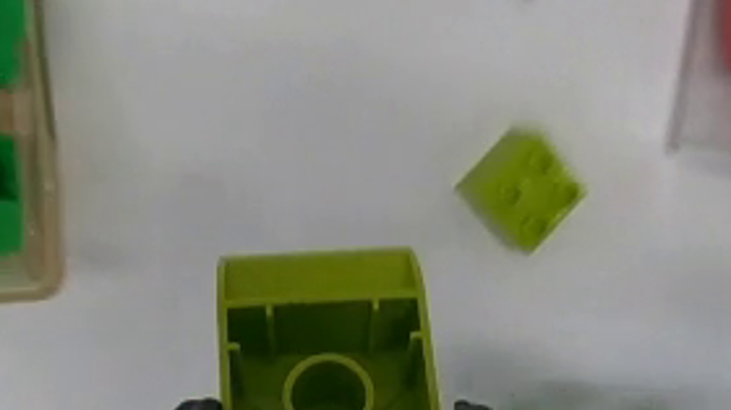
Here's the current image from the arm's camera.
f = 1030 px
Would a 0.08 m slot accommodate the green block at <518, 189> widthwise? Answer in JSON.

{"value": true}

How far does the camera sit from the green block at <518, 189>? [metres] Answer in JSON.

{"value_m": 0.355}

